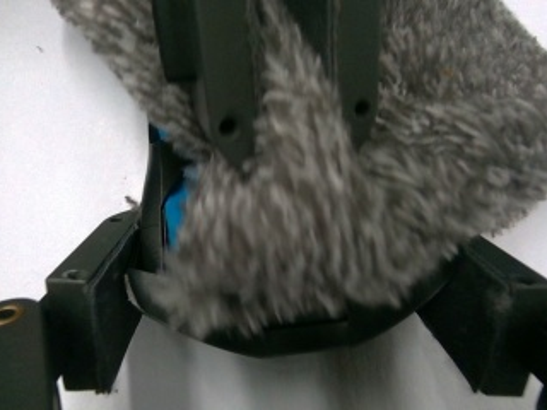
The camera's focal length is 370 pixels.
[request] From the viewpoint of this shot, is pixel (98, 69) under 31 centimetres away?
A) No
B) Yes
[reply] B
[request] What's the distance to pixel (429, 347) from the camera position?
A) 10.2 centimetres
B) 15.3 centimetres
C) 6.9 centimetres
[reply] A
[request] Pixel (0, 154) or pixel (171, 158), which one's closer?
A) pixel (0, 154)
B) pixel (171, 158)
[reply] B
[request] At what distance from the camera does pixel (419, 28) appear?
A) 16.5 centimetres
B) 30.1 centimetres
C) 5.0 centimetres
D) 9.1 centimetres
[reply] D
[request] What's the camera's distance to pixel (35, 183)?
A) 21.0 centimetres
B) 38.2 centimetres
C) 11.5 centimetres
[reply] C
